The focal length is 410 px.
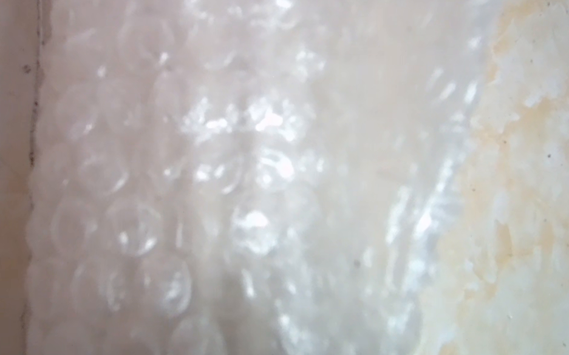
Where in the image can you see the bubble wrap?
(187,171)

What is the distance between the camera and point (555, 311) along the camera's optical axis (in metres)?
0.245

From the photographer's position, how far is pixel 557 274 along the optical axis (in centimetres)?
24.7

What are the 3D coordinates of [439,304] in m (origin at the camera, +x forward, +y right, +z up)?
(0.193, 0.063, -0.050)

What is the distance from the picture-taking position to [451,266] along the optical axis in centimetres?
19.8

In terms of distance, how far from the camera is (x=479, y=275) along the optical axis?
0.684 feet

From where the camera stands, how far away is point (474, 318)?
0.675 ft

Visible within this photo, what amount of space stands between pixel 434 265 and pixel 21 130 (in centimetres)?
15.9

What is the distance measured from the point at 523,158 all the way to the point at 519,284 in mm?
58

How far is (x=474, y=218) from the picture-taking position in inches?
8.18

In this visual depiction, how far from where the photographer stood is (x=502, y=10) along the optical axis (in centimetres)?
22.4

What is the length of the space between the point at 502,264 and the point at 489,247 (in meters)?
0.012

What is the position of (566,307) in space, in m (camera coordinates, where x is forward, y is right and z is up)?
(0.251, 0.143, -0.063)

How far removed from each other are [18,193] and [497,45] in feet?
0.728

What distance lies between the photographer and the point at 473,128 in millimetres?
209
